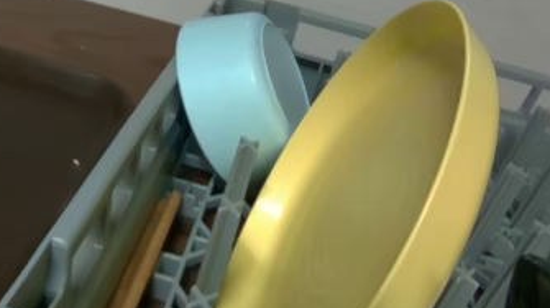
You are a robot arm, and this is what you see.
(1) Which of the point at <317, 181> and the plate at <371, 226> is at the front, depth-wise? Format: JSON
Solution: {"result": "plate at <371, 226>"}
(2) Which of the point at <40, 126> and the point at <240, 66> is at the front, depth-wise? Format: JSON
Solution: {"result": "point at <240, 66>"}
(3) Which of the point at <483, 307> and the point at <115, 149> is at the front, depth-wise? Format: JSON
Solution: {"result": "point at <115, 149>"}
